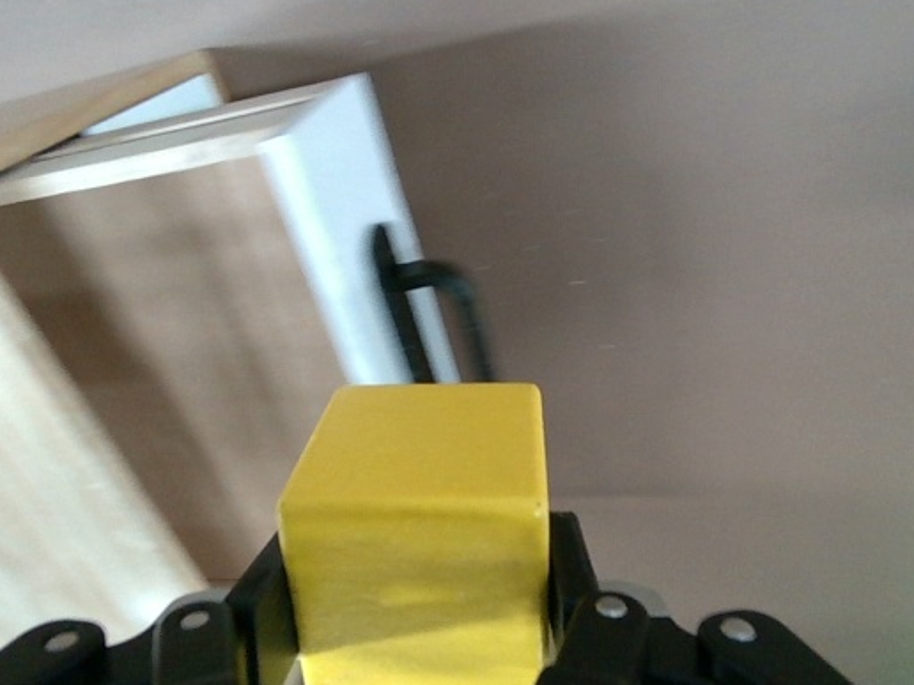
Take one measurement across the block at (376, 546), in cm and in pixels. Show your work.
True size ≈ 5.1 cm
Endpoints: (280, 546), (549, 546)
Apparent size = 549 - 280 = 269 px
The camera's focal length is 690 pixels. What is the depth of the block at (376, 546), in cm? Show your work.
Depth = focal length * true size / apparent size = 690 * 5.1 / 269 = 13.1 cm
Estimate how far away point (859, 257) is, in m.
0.40
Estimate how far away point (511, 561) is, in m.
0.13
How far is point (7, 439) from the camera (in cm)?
26.1
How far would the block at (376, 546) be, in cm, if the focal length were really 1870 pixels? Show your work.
Depth = focal length * true size / apparent size = 1870 * 5.1 / 269 = 35.5 cm
